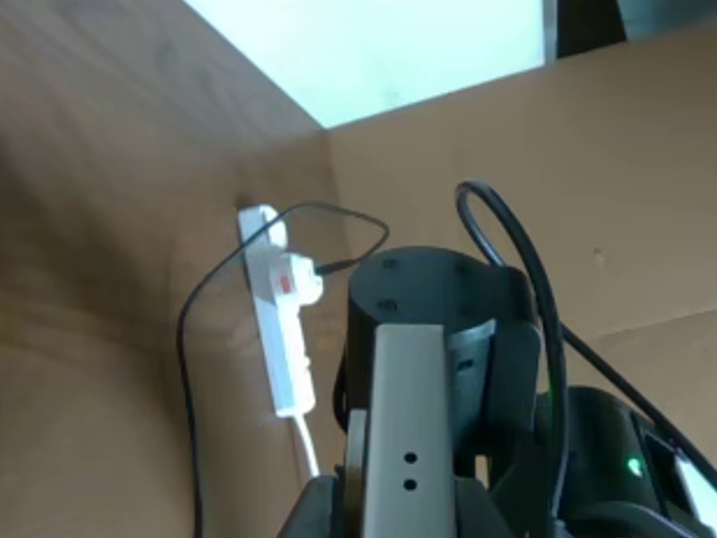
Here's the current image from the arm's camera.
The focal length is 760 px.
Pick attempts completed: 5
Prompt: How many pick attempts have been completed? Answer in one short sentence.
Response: 5 pick attempts have been completed.

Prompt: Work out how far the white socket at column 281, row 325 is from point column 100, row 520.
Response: My estimate is 318 mm.

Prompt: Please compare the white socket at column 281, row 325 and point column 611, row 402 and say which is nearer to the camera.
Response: Point column 611, row 402 sits closer.

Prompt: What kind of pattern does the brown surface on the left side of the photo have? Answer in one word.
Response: Woodgrain

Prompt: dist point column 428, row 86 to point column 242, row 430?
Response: Estimated: 643 mm.

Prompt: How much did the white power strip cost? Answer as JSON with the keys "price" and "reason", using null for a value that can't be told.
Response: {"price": null, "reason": "The price can't be told from the photo."}

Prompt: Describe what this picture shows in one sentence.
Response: A black and grey robot gripper with a thick black cable is seen above a brown surface, where a white power strip has a plug with a thin dark cord in it.

